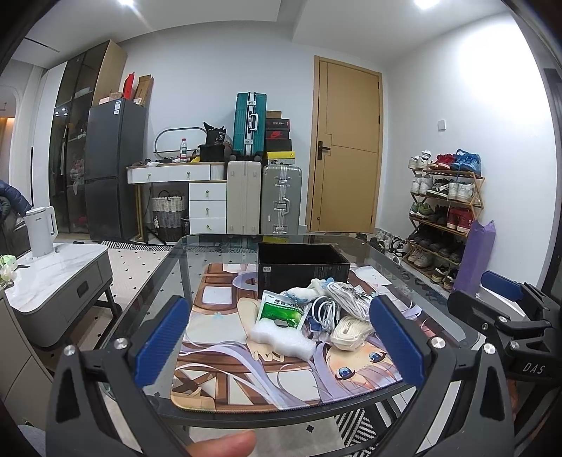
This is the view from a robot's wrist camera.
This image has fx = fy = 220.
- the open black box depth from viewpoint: 382 mm.
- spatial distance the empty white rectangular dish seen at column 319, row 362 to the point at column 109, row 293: Not in the image.
